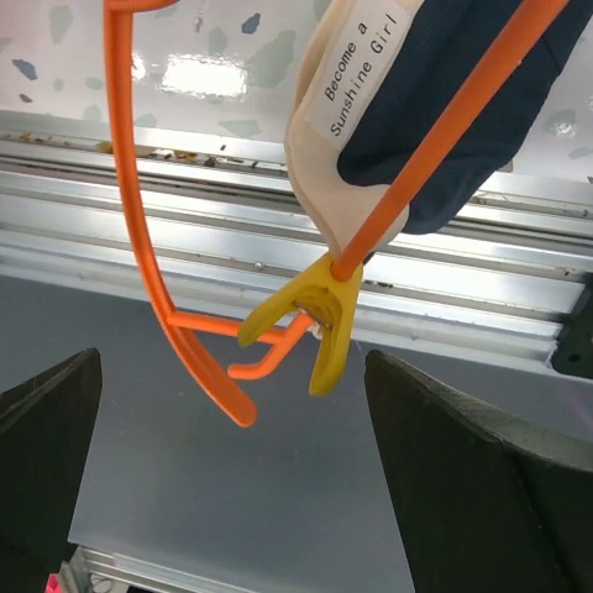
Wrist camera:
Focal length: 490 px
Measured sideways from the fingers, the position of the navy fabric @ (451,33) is 0.095 m right.
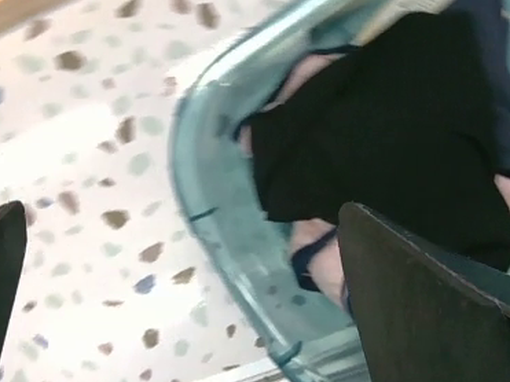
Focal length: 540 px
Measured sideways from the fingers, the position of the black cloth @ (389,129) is 0.114 m right.
